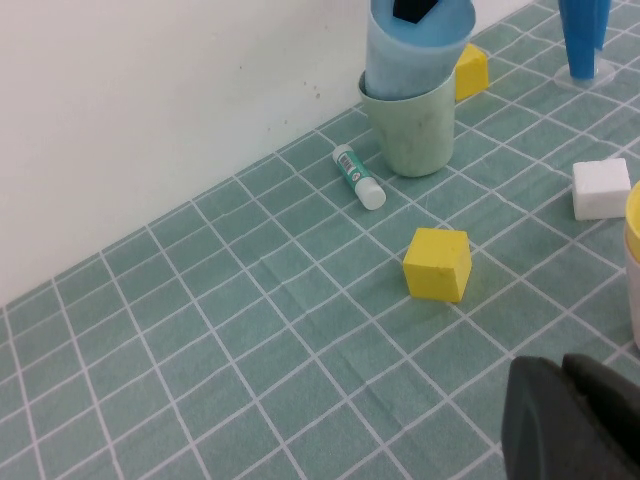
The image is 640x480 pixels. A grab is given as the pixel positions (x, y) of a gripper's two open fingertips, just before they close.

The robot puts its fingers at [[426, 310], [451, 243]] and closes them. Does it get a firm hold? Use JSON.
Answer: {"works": true}

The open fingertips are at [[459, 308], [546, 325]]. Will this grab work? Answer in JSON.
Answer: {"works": false, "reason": "finger_hits_object"}

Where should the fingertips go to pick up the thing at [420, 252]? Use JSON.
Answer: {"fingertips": [[401, 271], [483, 280]]}

